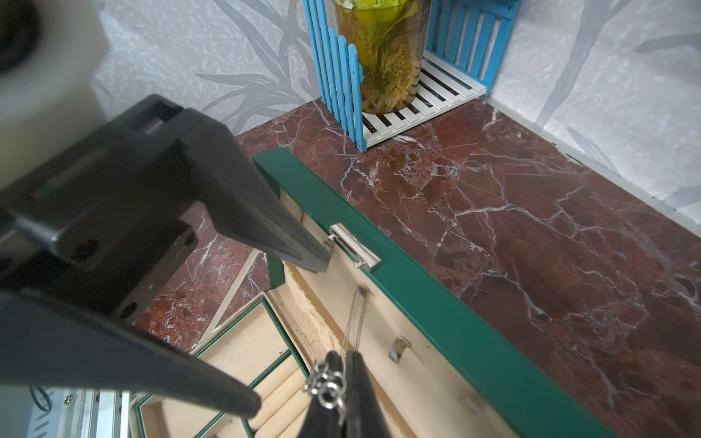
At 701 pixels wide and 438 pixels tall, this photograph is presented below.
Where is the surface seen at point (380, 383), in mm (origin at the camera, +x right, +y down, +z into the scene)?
(31, 125, 202)

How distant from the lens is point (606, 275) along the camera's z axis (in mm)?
292

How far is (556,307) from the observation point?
28.4 cm

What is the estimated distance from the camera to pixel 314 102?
1.912 ft

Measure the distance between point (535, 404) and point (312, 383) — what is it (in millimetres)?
83

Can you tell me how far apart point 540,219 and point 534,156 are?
116 mm

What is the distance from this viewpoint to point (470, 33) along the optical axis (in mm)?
484

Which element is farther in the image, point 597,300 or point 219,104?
point 219,104

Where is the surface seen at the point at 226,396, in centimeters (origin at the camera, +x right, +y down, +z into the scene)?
(-3.9, 5.5, 8.3)

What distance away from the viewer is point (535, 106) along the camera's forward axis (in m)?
0.44

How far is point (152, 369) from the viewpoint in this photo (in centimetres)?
7.4

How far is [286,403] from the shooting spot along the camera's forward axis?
0.23 m

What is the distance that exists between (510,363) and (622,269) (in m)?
0.33

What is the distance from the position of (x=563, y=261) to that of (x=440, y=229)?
0.15m

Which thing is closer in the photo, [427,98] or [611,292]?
[611,292]

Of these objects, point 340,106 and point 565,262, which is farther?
point 340,106

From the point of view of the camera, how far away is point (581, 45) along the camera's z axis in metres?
0.36

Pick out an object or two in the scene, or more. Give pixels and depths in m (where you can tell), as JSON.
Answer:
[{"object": "thin necklace", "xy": [353, 319]}, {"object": "hook", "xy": [361, 293], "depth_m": 0.164}, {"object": "silver clasp", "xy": [353, 246], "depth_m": 0.130}]
